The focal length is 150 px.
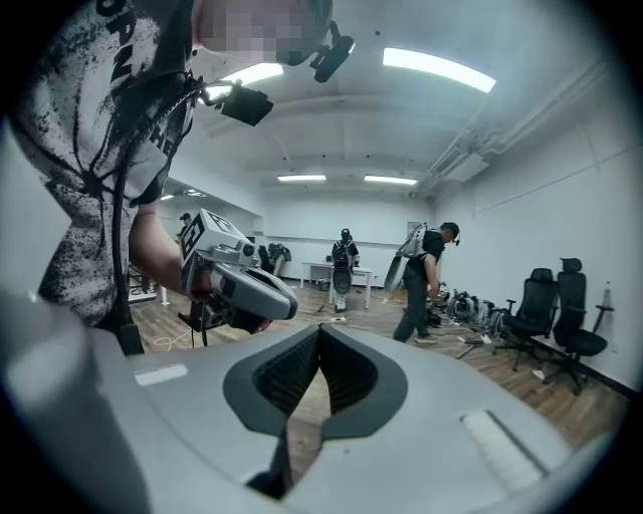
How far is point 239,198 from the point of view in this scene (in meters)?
4.01

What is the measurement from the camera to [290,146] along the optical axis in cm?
296.1

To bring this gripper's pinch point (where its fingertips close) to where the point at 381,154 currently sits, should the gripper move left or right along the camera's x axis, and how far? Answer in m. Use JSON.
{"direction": "right", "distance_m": 1.361}

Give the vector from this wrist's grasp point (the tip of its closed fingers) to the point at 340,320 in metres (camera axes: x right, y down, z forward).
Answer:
(0.327, 1.196, 2.443)

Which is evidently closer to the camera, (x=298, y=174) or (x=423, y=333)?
(x=423, y=333)

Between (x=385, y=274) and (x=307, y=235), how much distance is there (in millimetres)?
2880

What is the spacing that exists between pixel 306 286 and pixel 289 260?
1.06m

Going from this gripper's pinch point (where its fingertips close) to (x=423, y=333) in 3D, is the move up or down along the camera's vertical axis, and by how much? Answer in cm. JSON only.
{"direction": "down", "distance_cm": 110.7}

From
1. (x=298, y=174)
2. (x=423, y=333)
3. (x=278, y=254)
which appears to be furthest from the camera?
(x=278, y=254)

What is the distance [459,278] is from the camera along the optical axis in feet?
9.34

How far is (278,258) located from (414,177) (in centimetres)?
480.9

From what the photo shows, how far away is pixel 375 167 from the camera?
3484 mm

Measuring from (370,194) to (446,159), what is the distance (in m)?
2.60

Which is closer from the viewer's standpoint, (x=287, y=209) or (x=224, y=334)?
(x=224, y=334)

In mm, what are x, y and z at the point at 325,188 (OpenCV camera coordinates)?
(97, -2052, 4773)

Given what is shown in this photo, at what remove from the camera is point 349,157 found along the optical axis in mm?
3250

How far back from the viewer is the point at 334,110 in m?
2.05

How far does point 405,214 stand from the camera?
4.67 metres

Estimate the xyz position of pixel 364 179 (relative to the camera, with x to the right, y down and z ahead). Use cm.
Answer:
(121.0, -205.7, 405.0)

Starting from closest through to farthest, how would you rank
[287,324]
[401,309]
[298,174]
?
[287,324]
[401,309]
[298,174]

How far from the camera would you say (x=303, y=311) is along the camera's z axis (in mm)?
2928

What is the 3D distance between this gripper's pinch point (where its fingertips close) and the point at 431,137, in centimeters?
375.1

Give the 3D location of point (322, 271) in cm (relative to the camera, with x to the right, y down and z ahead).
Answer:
(-0.2, 68.1, 490.4)

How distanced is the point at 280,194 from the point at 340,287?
4.00 m

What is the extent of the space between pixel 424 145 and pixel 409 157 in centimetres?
49.0

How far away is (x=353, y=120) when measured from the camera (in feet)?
7.28
